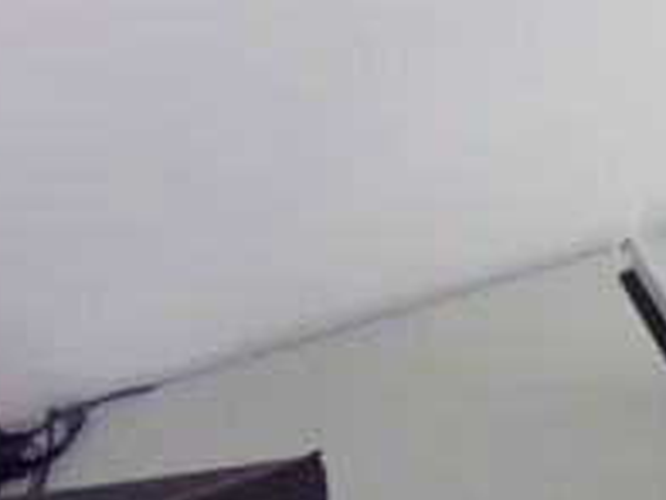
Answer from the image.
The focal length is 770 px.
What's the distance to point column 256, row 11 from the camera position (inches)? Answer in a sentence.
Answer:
The range from the camera to point column 256, row 11 is 26.7 in.
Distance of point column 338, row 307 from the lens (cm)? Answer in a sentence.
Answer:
The range from the camera to point column 338, row 307 is 81.9 cm.
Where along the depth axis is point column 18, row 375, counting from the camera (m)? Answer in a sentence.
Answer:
The distance between the lens and point column 18, row 375 is 0.859 m.
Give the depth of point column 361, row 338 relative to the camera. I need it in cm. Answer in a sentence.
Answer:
In camera coordinates, point column 361, row 338 has a depth of 79.4 cm.
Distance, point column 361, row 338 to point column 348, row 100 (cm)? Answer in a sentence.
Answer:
Measured point to point, point column 361, row 338 and point column 348, row 100 are 24.3 cm apart.
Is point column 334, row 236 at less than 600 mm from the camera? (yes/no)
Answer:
No
